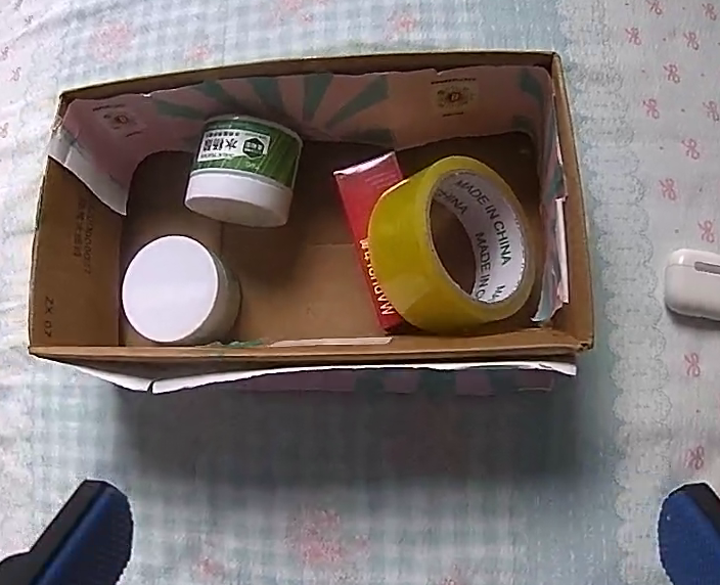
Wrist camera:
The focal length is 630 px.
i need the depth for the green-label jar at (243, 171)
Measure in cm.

37.1 centimetres

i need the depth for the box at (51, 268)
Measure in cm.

35.9 centimetres

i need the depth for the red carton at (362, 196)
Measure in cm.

38.3 centimetres

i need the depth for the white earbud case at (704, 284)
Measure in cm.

35.9 centimetres

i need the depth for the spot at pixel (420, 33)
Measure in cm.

43.7 centimetres

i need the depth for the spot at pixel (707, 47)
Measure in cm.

40.0 centimetres

